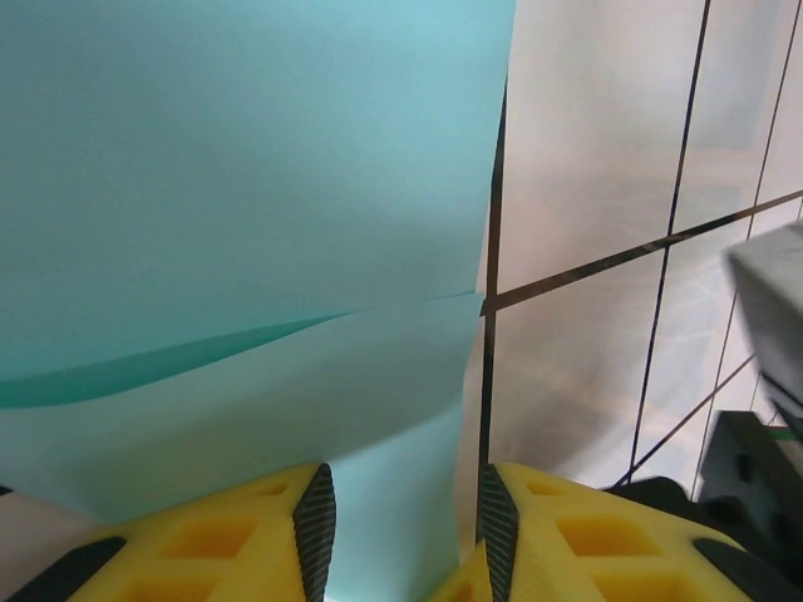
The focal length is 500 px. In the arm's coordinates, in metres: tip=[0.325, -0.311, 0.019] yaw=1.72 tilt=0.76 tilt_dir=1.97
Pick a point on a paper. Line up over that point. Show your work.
Paper: pixel (358, 391)
Spot straight below the gripper: (370, 460)
Offset right in the picture ≈ -0.004 m
Offset up in the picture ≈ 0.017 m
Picture right, in the arm's axes = (cos(yaw), sin(yaw)) = (cos(1.72), sin(1.72)) = (-0.149, 0.989)
Picture up, in the arm's axes = (-sin(yaw), cos(yaw)) = (-0.989, -0.149)
Move = offset right × picture right + offset up × picture up = -0.004 × (-0.149, 0.989) + 0.017 × (-0.989, -0.149) = (-0.016, -0.006) m
New position = tip + move = (0.325, -0.311) + (-0.016, -0.006) = (0.309, -0.317) m
Length of the move = √((-0.016)² + (-0.006)²) = 0.017 m
Already lined up (within 0.02 m)? 0.017 < 0.02, so yes
